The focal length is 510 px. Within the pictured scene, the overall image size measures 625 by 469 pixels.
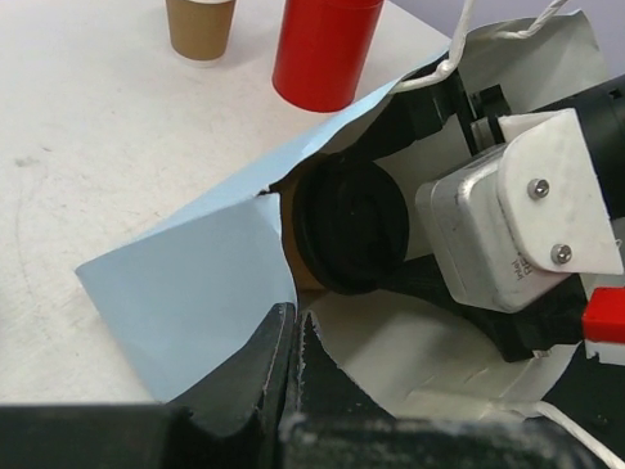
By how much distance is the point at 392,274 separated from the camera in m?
0.302

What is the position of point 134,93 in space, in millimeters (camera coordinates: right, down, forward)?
(-197, -156, 567)

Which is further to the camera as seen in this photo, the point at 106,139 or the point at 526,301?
the point at 106,139

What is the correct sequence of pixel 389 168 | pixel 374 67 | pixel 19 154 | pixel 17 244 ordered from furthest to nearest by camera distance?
pixel 374 67
pixel 19 154
pixel 17 244
pixel 389 168

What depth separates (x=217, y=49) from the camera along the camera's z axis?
614 millimetres

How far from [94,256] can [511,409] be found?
0.348 m

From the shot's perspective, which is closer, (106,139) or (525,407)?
(525,407)

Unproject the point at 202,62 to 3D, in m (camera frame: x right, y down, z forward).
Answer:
(-0.134, -0.209, 0.626)

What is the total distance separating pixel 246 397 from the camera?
81mm

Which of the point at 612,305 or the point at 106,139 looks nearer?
the point at 612,305

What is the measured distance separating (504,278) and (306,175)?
178mm

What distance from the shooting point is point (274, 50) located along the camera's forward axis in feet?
2.214

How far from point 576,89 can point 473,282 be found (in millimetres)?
162

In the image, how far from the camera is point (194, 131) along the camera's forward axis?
549 millimetres

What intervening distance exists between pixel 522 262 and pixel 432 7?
0.814 metres

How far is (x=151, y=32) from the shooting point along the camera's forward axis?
0.643m

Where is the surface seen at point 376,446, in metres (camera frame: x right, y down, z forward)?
(0.004, 0.013, 0.031)

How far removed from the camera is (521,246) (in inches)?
5.35

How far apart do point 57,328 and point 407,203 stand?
277 millimetres

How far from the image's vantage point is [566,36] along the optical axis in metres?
0.248

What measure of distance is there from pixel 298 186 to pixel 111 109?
0.335 metres

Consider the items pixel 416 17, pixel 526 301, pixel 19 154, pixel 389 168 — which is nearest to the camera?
pixel 526 301

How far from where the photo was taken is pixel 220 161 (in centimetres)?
52.9
